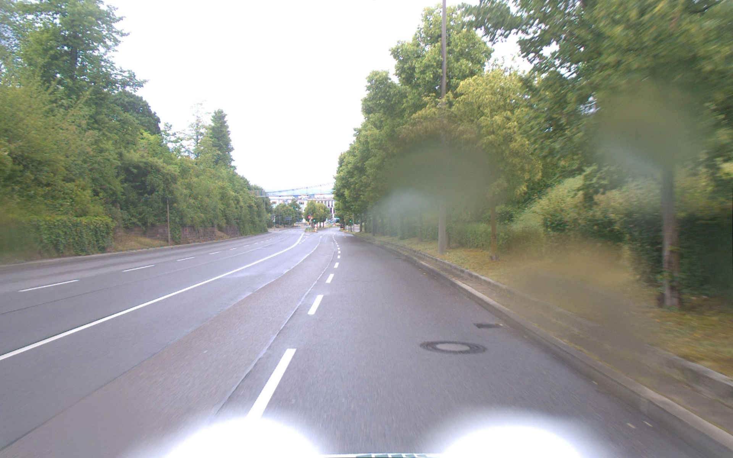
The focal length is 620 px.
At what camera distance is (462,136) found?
16853mm

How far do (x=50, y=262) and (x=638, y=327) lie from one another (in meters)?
19.8

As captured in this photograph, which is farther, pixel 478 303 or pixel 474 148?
pixel 474 148

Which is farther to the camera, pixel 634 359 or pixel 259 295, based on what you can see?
pixel 259 295

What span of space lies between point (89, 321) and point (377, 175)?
27.1 meters

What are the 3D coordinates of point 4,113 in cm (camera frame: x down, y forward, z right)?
(-406, 2357, -1407)

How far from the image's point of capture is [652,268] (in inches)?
381

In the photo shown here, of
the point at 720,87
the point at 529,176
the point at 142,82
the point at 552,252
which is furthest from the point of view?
the point at 142,82

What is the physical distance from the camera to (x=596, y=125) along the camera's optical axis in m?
7.01

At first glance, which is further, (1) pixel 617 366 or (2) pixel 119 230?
(2) pixel 119 230

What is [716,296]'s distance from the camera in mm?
8180

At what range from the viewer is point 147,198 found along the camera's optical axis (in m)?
37.3

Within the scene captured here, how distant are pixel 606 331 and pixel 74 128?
84.1 ft

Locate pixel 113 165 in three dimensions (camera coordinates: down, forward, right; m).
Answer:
(-2.89, 31.18, -13.08)

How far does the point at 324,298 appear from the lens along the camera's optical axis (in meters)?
13.0

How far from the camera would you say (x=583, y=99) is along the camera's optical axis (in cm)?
775

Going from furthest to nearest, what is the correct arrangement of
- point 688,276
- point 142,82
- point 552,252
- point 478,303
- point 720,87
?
point 142,82 → point 552,252 → point 478,303 → point 688,276 → point 720,87

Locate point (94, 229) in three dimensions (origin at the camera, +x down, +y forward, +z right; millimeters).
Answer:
(165, 26379, -11890)

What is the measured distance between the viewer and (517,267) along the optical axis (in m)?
16.5

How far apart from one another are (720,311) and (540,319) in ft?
8.26

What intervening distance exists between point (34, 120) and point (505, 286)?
60.8 ft

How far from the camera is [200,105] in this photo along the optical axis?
194 ft

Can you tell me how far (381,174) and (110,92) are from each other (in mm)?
15070
